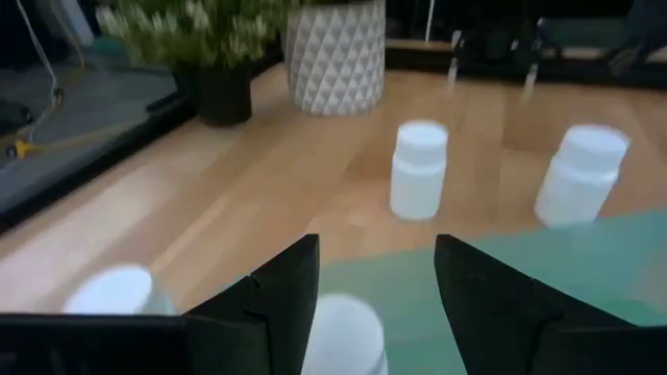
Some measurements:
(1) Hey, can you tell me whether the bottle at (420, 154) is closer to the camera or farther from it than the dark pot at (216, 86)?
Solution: closer
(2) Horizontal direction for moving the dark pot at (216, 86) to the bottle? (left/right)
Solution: right
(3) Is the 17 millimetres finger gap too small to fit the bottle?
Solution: yes
